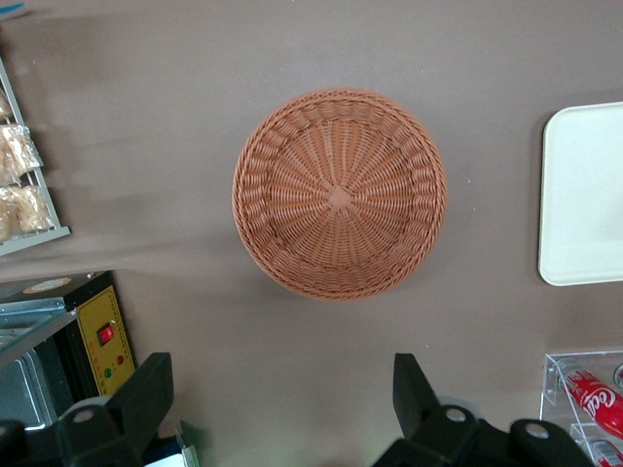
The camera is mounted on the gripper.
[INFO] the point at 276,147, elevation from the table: 2.3 centimetres
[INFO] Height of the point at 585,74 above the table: 0.0 centimetres
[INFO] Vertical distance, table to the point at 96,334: 8.3 centimetres
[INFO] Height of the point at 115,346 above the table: 5.0 centimetres
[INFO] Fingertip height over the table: 42.6 centimetres
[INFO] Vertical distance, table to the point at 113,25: 0.0 centimetres
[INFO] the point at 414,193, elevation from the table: 2.1 centimetres
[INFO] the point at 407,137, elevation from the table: 3.6 centimetres
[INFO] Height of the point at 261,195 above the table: 2.0 centimetres
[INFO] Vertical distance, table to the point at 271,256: 3.9 centimetres
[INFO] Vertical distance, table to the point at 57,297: 12.0 centimetres
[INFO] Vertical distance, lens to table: 57.2 centimetres
